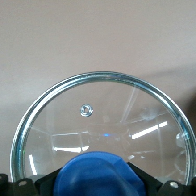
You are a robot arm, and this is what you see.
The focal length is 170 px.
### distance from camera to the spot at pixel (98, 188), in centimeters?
roughly 10.7 cm

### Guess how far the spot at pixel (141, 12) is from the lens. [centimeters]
roughly 33.6 cm

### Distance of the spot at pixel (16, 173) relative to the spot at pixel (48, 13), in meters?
roughly 0.302 m

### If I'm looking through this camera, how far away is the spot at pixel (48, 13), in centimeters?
roughly 35.2 cm

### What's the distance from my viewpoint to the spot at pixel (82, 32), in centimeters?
roughly 34.9 cm

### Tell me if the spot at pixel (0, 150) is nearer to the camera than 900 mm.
yep

